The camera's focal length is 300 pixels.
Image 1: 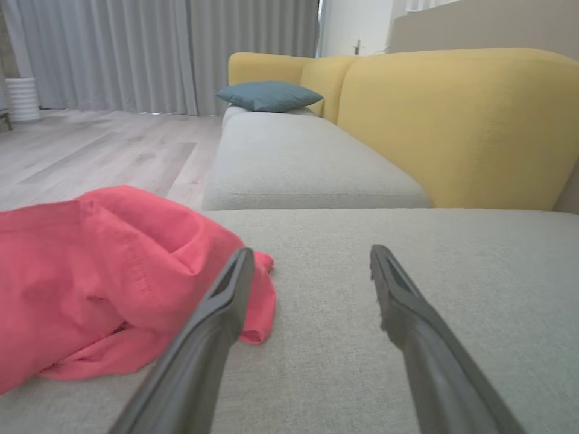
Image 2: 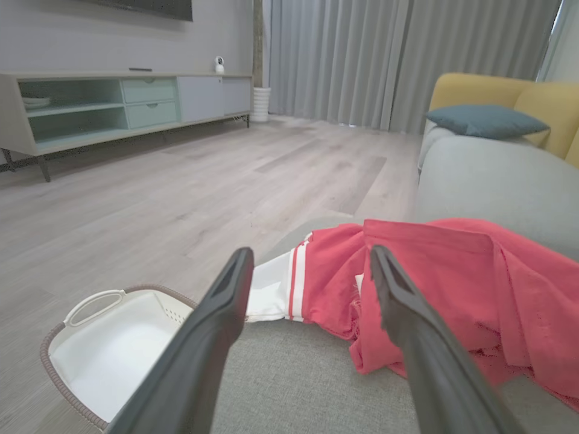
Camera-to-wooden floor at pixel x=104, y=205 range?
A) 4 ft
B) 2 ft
A
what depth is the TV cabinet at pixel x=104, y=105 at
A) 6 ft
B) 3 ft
A
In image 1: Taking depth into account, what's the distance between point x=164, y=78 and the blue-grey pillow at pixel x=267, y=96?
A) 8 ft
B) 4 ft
A
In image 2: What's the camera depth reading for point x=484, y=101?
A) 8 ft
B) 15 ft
A
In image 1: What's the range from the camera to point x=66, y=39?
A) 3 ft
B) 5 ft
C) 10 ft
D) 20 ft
C
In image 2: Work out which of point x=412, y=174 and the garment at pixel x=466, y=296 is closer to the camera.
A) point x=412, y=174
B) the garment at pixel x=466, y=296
B
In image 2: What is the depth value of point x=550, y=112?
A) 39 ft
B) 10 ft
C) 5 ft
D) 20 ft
C
